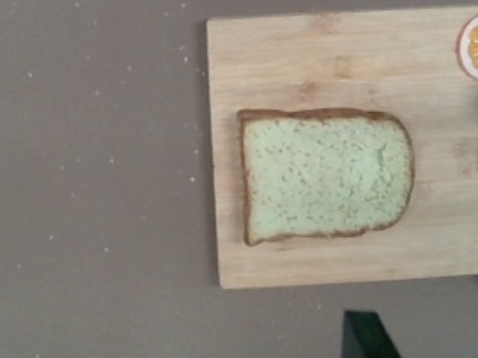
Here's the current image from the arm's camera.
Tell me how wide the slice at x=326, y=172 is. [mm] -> 138 millimeters wide.
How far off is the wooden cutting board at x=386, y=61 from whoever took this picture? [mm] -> About 560 millimeters from the camera.
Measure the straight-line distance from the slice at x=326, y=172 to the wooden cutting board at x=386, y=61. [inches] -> It comes to 4.1 inches.
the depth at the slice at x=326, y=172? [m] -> The depth is 0.560 meters.
